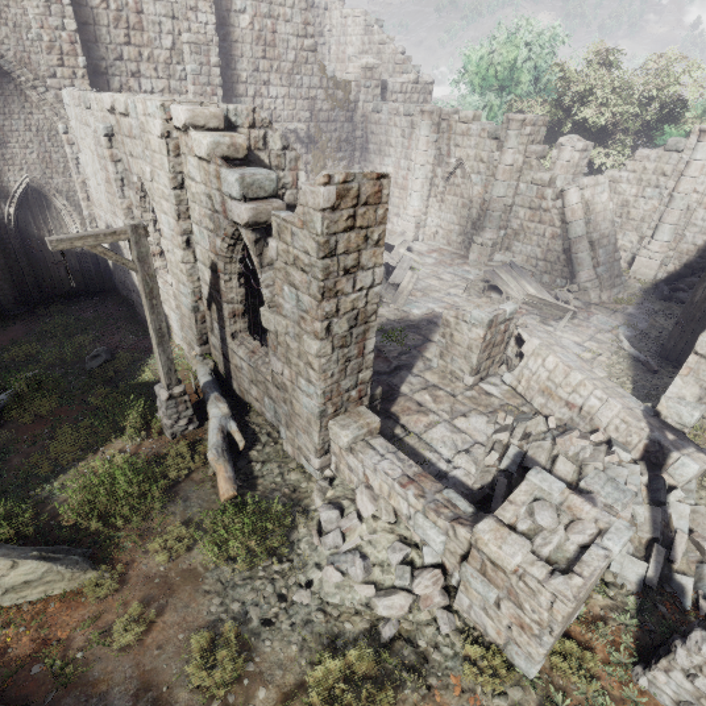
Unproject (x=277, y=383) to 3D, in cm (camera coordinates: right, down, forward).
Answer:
(-169, 70, 932)

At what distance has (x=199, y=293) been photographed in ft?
35.8

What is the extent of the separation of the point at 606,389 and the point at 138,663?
10.2 metres

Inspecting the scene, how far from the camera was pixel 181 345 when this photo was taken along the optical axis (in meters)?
14.0

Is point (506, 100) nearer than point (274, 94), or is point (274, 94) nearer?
point (274, 94)

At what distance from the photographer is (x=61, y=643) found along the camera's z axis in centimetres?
570

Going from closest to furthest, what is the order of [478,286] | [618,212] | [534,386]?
[534,386], [478,286], [618,212]

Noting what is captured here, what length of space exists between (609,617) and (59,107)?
2112 centimetres

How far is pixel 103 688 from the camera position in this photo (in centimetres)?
524

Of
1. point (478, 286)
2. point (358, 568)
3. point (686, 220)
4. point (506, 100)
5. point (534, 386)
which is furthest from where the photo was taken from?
point (506, 100)

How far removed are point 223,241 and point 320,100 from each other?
16.6 meters

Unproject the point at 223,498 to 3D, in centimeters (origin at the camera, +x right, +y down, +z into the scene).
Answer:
(-238, 267, 753)

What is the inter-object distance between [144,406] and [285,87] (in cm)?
1711

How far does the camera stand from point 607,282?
16865mm

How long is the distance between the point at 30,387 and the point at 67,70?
11700mm

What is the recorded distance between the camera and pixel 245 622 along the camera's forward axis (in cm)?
599

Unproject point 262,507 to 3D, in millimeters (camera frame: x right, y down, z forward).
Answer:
(-1652, 2834, 7515)

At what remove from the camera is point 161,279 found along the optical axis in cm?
1369

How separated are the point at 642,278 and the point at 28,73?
25217 mm

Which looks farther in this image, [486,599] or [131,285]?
[131,285]

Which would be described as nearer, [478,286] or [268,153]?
[268,153]

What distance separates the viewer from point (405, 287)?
16644 millimetres

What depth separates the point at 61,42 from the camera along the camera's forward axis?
14.7 metres
